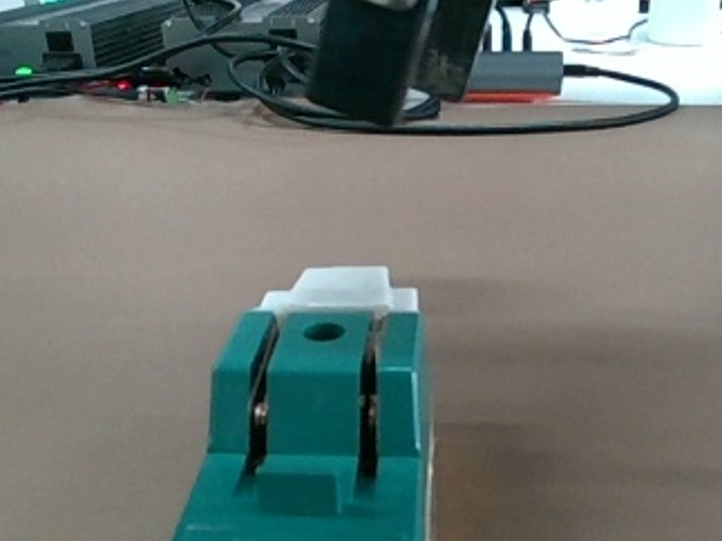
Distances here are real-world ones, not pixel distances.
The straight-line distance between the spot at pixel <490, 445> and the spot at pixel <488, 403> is twenty-one millimetres.
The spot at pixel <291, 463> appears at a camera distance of one hundred sixty-one millimetres.
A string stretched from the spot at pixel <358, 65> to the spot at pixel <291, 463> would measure one hundred six millimetres.
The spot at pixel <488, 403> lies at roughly two hundred forty-seven millimetres from the camera.
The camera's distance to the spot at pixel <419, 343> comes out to one hundred eighty-two millimetres.
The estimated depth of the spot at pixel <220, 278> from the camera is three hundred thirty-nine millimetres.
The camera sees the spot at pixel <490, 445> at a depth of two hundred twenty-eight millimetres.
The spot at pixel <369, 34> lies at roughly two hundred sixteen millimetres from the camera.
